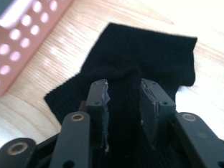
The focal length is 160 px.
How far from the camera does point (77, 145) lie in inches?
2.12

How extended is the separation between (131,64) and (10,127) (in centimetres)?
13.1

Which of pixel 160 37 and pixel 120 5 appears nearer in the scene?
pixel 160 37

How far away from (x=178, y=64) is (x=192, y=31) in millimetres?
50

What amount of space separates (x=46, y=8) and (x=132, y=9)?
89 mm

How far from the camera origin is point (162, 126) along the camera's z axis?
0.076 meters

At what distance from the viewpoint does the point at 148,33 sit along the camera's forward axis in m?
0.149

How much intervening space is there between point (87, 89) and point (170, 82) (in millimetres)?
76

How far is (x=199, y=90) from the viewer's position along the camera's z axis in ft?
0.498

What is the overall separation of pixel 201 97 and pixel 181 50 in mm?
49

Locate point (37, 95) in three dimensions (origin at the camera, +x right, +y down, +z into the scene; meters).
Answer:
(-0.075, 0.012, 0.155)

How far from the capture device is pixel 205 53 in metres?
0.159

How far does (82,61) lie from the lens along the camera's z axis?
16.0 cm

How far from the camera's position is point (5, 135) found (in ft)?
0.485

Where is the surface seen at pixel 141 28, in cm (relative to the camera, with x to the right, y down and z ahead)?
(2.9, -5.5, 15.4)

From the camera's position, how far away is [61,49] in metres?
0.164

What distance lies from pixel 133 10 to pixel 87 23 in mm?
52

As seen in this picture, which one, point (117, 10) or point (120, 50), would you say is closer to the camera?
point (120, 50)

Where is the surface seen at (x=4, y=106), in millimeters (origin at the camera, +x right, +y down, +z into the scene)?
(-107, 22, 153)

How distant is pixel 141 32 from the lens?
15.0cm

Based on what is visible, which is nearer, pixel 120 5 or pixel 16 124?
pixel 16 124
